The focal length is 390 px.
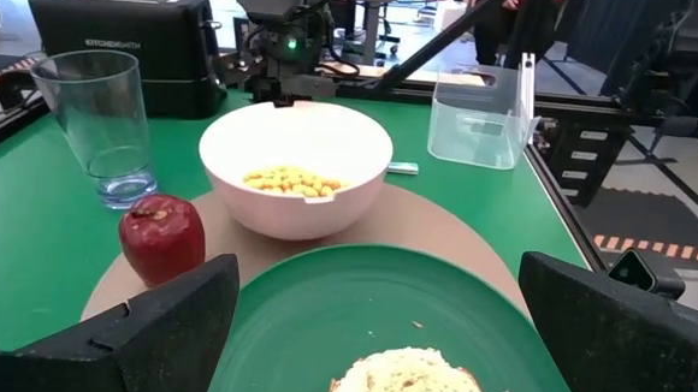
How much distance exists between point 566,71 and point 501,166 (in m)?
3.714

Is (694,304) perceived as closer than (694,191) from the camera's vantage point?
Yes

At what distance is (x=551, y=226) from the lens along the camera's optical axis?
1.493 feet

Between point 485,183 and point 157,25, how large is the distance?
0.486m

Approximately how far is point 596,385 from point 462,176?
0.464m

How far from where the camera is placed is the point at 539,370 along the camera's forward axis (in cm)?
27.5

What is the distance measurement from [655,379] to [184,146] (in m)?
0.559

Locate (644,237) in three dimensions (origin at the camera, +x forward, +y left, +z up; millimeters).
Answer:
(1856, -1411, -199)

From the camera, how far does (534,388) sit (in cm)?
26.9

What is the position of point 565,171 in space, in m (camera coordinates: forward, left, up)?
(0.762, -0.421, 0.048)

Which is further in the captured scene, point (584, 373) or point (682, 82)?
point (682, 82)

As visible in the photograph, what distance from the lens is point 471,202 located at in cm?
48.1

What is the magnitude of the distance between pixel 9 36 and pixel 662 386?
450.9 cm

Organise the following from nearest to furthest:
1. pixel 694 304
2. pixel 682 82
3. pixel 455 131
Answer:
pixel 455 131 < pixel 682 82 < pixel 694 304

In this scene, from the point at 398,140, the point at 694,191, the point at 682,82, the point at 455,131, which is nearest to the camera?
the point at 455,131

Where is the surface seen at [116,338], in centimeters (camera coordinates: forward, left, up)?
(6.0, 3.7, -2.3)

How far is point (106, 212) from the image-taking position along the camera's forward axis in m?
0.417

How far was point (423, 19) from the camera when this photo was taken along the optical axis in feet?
12.222

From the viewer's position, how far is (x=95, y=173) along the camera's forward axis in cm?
39.4

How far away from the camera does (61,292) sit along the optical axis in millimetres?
331

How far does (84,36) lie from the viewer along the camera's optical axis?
0.523 m

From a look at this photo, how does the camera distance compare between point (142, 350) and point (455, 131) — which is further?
point (455, 131)

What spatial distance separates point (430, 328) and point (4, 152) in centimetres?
56.6
